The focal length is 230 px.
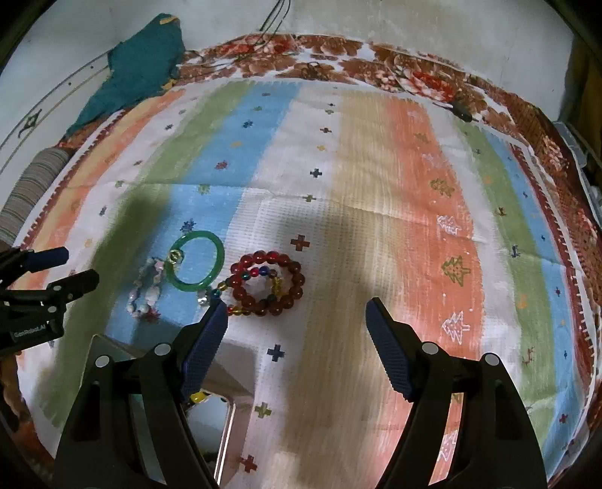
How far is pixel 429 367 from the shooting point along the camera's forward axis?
0.063 meters

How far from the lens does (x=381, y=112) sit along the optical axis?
405 mm

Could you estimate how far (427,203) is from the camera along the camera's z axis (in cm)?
27.8

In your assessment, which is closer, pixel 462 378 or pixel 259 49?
pixel 462 378

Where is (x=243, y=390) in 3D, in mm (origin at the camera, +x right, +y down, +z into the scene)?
(-52, 132, 176)

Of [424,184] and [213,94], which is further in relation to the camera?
[213,94]

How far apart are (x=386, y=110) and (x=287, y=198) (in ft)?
1.107

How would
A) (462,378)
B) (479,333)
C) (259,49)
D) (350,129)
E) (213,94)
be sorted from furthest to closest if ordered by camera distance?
(259,49)
(213,94)
(350,129)
(479,333)
(462,378)

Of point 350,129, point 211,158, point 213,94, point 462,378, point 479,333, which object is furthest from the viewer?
point 213,94

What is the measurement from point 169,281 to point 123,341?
0.313 feet

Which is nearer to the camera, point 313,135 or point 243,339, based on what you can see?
point 243,339

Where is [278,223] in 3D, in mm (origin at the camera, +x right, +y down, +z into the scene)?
(-24, -25, 259)

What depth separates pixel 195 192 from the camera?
0.291m

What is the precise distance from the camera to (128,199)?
0.288 meters

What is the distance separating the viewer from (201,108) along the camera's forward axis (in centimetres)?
42.1

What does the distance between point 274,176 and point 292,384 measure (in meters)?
0.249

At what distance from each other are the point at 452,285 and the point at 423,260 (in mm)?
48

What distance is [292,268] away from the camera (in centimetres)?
23.2

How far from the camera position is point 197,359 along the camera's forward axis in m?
0.074

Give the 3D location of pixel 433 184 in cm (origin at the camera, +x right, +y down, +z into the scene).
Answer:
(20.0, -9.1, 29.7)

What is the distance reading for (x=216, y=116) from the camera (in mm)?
397

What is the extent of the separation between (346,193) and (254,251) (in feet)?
0.442

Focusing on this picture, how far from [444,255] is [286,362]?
0.214m
